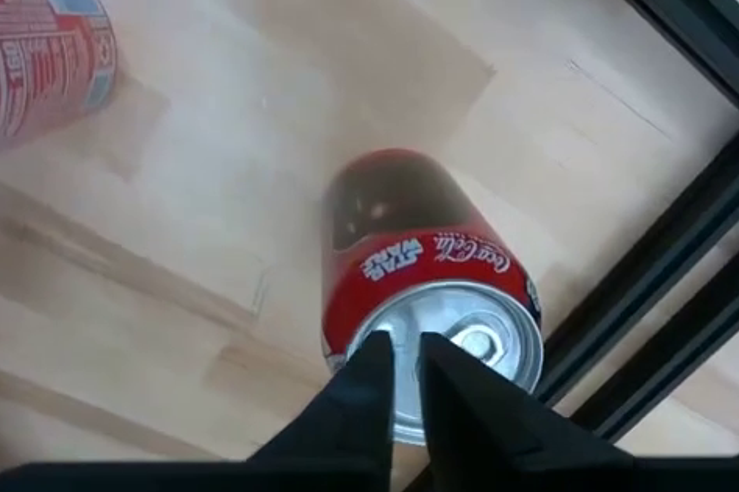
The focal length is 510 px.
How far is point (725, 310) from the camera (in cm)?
26.9
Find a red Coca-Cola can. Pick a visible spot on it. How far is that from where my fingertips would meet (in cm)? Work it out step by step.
Where the fingertips would meet: pixel (417, 359), depth ≈ 10.9 cm
Red Coca-Cola can: pixel (424, 274), depth ≈ 12.9 cm
Forward = object depth − fingertip depth = 12.9 − 10.9 = 2.0 cm
Right of the fingertips ≈ 0.4 cm
Down from the fingertips ≈ -1.8 cm
Straight-line distance = √(forward² + right² + down²) = √(2.0² + 0.4² + (-1.8)²) = 2.7 cm
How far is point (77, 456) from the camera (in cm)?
30.1
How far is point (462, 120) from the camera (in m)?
0.23
